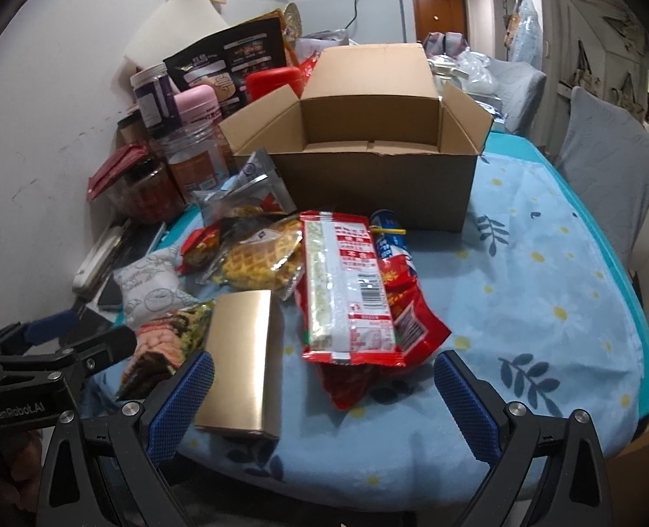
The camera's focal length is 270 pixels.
(1) the spot at pixel (438, 194) vs the spot at pixel (301, 378), which is further away
Solution: spot at pixel (438, 194)
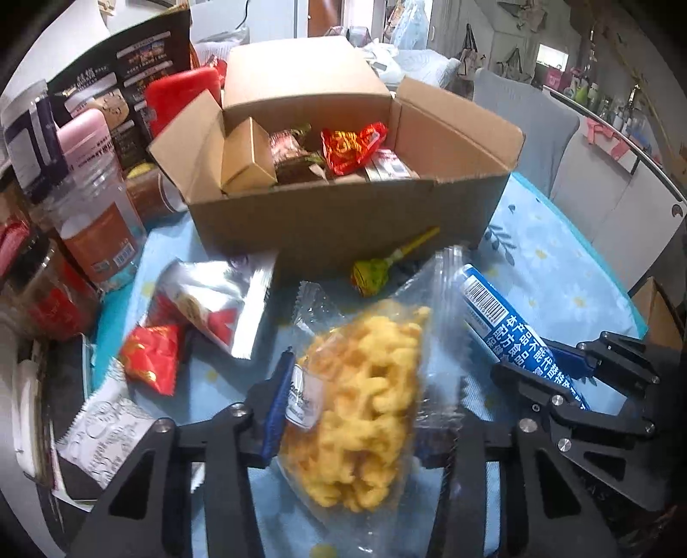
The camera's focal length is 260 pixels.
(2) the spot at pixel (492, 337) vs the spot at pixel (466, 192), which is further away
Solution: spot at pixel (466, 192)
